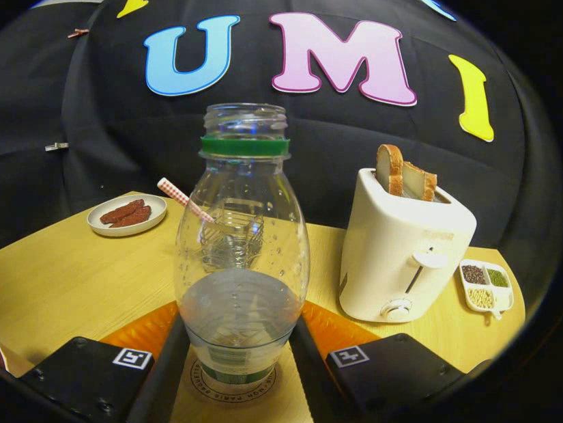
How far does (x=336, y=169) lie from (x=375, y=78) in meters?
0.267

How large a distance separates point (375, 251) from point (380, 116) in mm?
386

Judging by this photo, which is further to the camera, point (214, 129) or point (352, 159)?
point (352, 159)

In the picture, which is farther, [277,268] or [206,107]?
[206,107]

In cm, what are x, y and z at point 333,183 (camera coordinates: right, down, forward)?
(12.0, -7.2, 50.0)

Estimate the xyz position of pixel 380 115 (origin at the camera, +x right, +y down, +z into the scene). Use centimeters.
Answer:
(22.7, -23.3, 41.4)

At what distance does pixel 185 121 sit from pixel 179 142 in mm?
73

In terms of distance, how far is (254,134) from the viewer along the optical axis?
7.4 cm

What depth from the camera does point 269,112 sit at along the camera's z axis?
0.075 m

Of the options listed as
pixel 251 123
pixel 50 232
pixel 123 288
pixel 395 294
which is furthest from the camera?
pixel 50 232

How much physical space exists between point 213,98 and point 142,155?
0.338 meters

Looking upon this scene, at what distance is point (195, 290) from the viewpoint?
8.2 cm

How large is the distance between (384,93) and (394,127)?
88 millimetres

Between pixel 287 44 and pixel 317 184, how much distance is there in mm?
396

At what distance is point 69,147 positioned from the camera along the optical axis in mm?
578

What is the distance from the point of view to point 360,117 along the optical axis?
0.427 metres

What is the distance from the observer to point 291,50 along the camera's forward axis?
1.270 feet

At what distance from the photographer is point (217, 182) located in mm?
78

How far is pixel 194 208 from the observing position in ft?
0.265

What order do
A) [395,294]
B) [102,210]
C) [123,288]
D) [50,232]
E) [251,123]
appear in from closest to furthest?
[251,123] → [395,294] → [123,288] → [50,232] → [102,210]

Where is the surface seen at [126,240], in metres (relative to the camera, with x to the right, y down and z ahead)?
(-0.307, 0.070, 0.368)

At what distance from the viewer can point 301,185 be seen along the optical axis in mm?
519

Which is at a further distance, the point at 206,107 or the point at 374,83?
the point at 206,107
